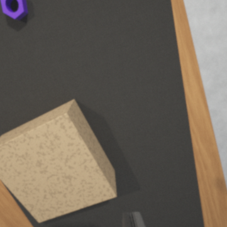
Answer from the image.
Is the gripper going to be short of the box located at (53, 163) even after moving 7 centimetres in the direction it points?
Yes
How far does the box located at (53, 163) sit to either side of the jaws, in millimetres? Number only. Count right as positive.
-81
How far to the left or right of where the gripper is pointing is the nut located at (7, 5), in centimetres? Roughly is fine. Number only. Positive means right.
-13
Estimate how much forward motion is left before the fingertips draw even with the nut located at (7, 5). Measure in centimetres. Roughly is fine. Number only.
17
